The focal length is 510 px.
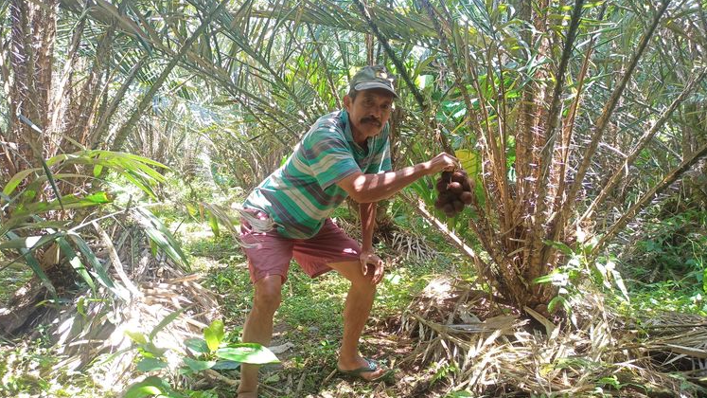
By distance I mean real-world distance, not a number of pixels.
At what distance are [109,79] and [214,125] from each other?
1.79 meters

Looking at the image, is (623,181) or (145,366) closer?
(145,366)

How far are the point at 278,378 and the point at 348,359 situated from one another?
320 millimetres

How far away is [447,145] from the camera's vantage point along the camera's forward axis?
237 cm

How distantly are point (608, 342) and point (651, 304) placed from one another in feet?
2.07

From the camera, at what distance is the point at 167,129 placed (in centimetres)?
622

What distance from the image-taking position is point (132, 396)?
4.50 feet

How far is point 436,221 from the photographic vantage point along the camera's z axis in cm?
249

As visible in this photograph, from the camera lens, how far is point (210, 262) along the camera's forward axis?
13.2 feet

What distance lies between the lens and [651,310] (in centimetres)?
236

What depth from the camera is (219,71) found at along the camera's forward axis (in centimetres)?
260

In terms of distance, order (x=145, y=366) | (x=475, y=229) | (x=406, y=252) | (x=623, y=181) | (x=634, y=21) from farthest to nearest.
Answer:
(x=406, y=252) → (x=623, y=181) → (x=475, y=229) → (x=634, y=21) → (x=145, y=366)

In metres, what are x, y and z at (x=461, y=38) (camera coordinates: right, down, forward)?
(0.46, -0.68, 2.19)

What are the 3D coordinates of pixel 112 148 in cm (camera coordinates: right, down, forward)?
(-125, -26, 264)

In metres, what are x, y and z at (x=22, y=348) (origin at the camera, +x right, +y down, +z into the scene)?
(-1.53, 0.69, 2.34)

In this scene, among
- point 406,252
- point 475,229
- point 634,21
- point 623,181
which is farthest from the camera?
point 406,252

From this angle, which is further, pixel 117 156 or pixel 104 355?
pixel 104 355

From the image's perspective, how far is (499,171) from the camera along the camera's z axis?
224cm

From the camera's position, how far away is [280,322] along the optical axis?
288 centimetres

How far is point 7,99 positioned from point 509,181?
2412 mm

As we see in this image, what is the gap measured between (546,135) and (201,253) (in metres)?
3.08

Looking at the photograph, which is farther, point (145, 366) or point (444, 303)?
point (444, 303)

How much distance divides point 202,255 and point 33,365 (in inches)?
79.6
